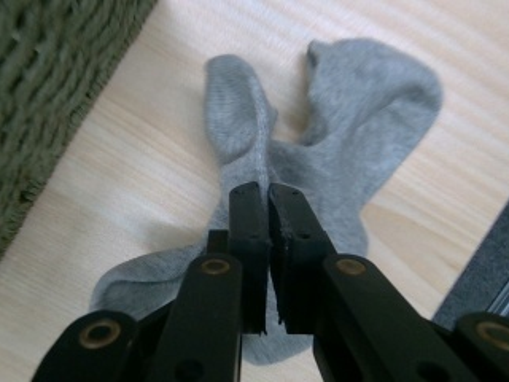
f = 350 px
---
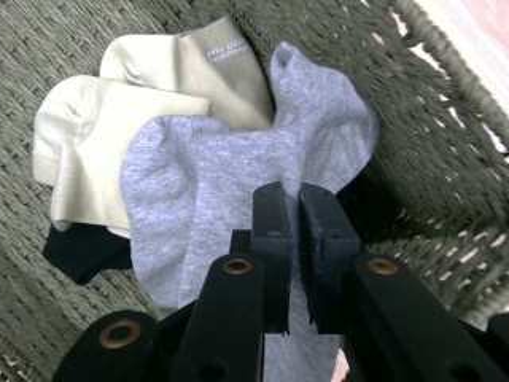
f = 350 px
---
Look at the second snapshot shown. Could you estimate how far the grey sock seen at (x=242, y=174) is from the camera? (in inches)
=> 4.9 inches.
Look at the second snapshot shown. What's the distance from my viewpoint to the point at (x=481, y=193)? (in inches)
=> 5.3 inches.
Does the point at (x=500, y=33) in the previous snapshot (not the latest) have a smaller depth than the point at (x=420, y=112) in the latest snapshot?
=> No.
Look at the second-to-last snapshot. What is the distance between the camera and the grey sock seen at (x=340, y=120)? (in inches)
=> 5.2 inches.
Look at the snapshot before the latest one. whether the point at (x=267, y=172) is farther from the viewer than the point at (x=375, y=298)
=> Yes.
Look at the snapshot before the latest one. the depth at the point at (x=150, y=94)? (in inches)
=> 6.0 inches.
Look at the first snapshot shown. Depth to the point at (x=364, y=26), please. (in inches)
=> 6.1 inches.
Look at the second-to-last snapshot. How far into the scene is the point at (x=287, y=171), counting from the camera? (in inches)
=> 5.5 inches.
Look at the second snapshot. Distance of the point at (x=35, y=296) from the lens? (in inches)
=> 8.7 inches.
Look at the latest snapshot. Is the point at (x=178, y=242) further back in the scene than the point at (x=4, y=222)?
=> No.
